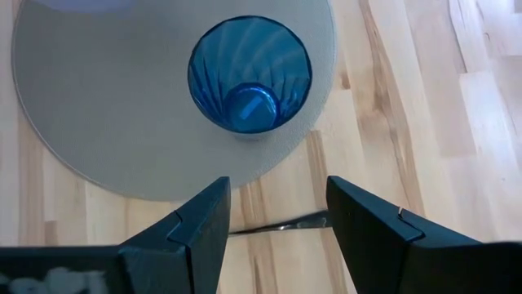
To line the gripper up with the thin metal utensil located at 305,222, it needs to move 3.8 cm to the right.
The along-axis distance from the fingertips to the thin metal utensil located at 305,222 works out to 14.1 cm.
